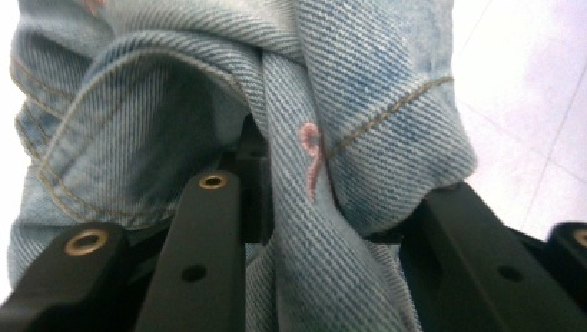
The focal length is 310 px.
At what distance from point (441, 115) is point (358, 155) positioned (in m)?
0.022

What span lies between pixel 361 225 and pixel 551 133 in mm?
235

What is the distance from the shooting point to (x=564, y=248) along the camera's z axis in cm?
6.3

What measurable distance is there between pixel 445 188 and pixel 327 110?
1.40 inches

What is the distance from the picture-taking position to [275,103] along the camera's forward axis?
8.0 centimetres

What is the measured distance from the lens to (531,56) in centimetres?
25.2

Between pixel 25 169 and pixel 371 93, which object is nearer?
pixel 371 93

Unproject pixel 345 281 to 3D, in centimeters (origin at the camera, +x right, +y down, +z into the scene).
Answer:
(1.1, 2.5, 6.7)

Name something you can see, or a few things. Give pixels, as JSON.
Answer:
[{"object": "denim", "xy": [202, 102]}]

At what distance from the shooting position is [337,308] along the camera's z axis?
0.066 m

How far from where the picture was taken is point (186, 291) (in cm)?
5.1

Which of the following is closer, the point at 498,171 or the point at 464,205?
the point at 464,205

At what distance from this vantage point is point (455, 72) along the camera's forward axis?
0.237 m

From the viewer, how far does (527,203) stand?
21.1cm

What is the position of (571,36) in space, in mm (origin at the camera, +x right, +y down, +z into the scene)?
(235, -109, 263)

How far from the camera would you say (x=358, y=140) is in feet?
0.244

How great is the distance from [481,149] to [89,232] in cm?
23.6

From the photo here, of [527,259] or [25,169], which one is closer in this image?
[527,259]
